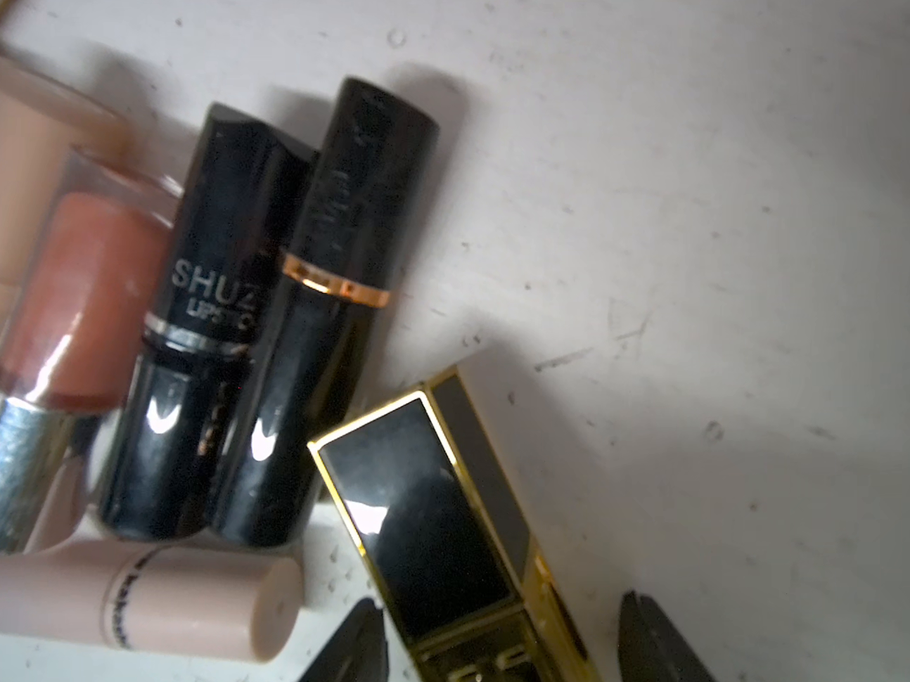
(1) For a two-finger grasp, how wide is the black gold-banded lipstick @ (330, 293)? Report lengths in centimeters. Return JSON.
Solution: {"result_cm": 1.7}
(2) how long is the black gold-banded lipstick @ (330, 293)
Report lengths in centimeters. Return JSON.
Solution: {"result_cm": 7.8}
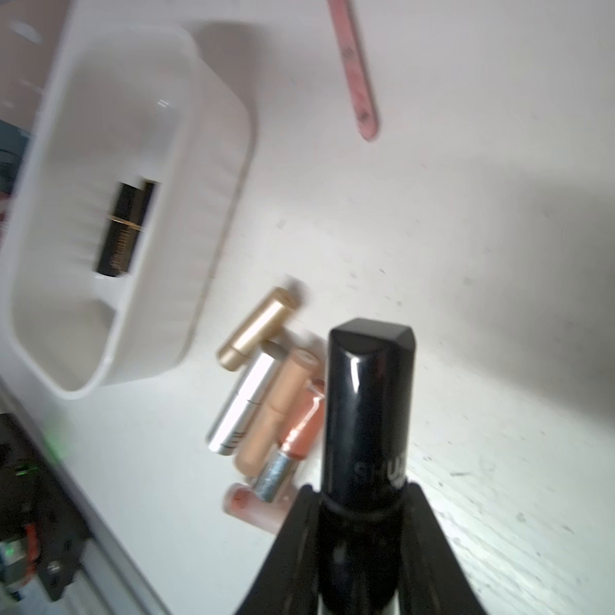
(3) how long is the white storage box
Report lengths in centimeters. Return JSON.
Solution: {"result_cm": 23.4}
